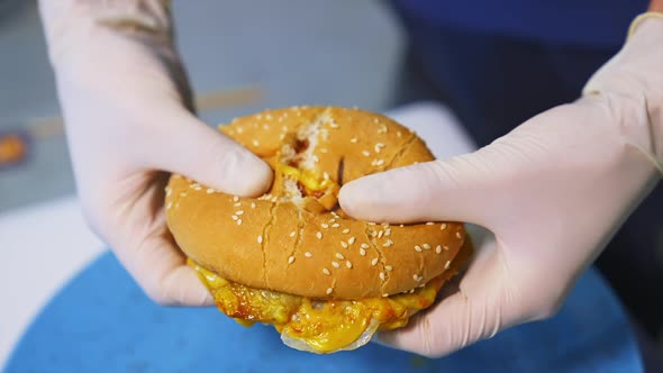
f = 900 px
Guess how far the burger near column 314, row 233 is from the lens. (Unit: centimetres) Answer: The depth is 34.8 cm.
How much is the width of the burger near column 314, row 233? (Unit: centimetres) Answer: I'd put it at 11.8 cm.
